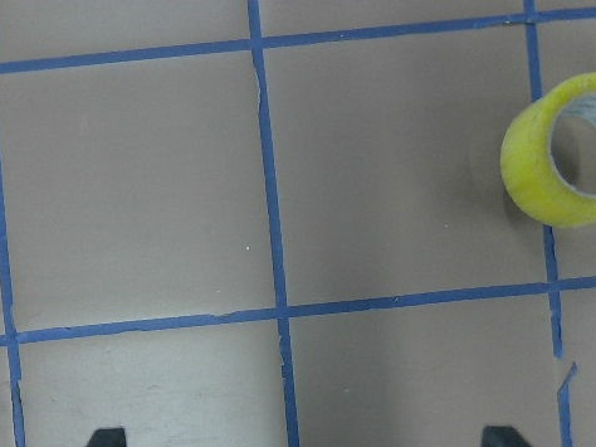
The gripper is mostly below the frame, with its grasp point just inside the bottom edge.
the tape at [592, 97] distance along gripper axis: 34.9 cm
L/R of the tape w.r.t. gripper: right
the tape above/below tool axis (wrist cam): up 13.3 cm
